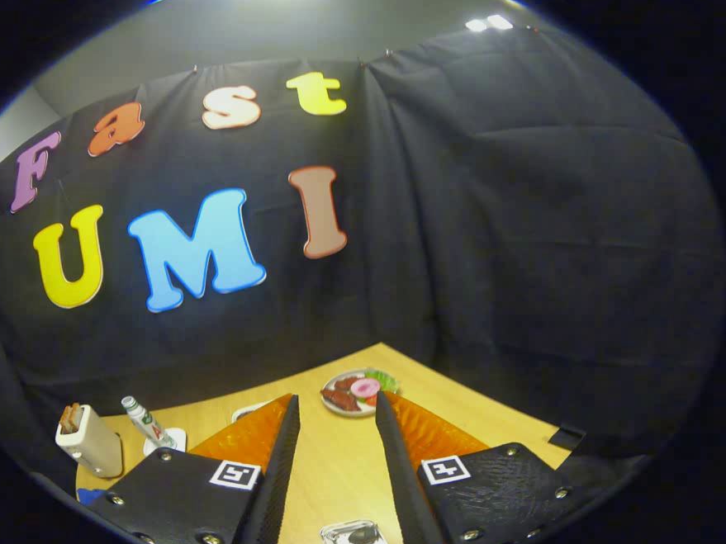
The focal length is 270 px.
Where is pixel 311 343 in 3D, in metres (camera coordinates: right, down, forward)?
(-0.165, 0.268, 0.843)

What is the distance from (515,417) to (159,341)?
0.96m

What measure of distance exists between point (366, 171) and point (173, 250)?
68.4 cm

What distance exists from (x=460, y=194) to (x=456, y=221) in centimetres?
9.8

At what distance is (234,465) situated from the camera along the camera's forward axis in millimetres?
58

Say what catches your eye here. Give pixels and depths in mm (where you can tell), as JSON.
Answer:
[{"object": "small bottle", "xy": [145, 420], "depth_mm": 377}, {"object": "wooden table", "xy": [339, 472], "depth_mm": 384}, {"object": "cream toaster", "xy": [88, 439]}]

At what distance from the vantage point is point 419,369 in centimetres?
76.3

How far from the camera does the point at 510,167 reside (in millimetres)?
623

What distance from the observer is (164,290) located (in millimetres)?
605

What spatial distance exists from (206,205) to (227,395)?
0.67m

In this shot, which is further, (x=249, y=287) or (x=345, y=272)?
(x=345, y=272)

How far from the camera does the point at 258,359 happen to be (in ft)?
2.46

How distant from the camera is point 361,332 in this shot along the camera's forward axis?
0.94m

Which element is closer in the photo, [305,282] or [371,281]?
[305,282]

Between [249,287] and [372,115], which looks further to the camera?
[372,115]

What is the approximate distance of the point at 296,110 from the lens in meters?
0.78

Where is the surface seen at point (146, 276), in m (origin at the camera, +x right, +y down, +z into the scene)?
(-0.596, 0.002, 0.578)

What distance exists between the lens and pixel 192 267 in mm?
645
